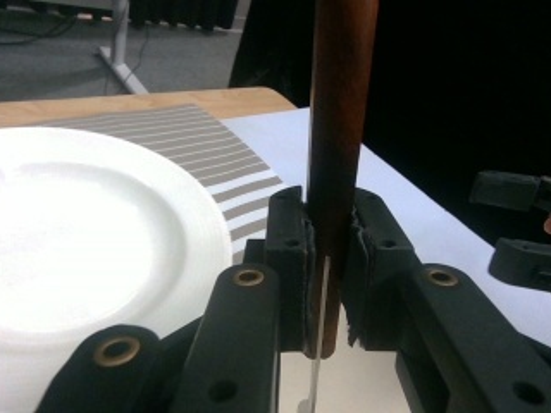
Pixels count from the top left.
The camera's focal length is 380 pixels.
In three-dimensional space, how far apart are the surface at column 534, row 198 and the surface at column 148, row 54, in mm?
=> Best guess: 2038 mm.
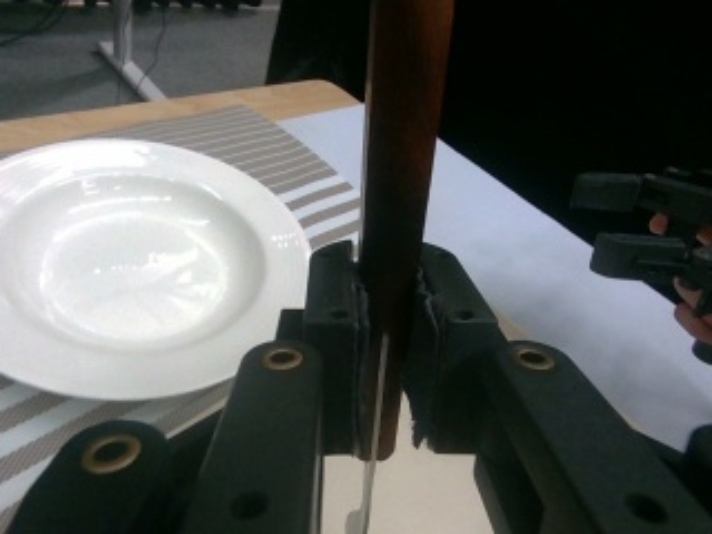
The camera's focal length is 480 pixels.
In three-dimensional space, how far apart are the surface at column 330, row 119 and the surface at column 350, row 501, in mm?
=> Best guess: 420 mm.
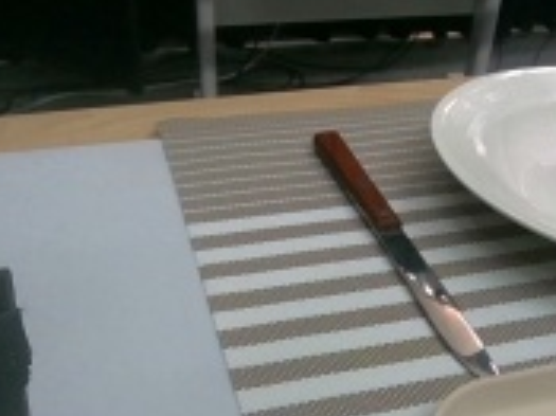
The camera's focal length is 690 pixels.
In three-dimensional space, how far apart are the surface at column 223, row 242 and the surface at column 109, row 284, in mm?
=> Best guess: 57 mm.
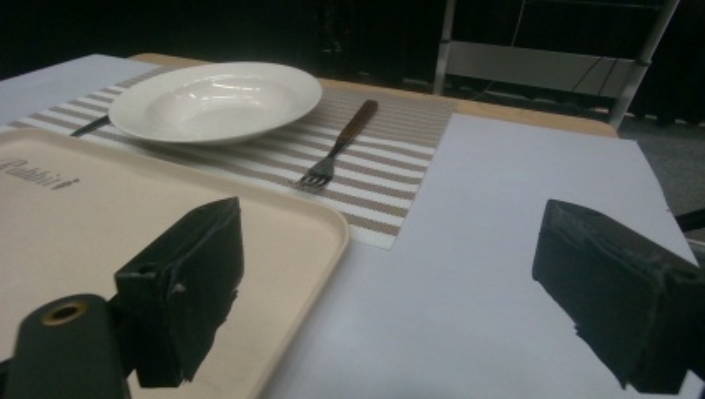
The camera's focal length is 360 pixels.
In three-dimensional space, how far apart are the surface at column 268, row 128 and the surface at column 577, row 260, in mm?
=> Best guess: 280 mm.
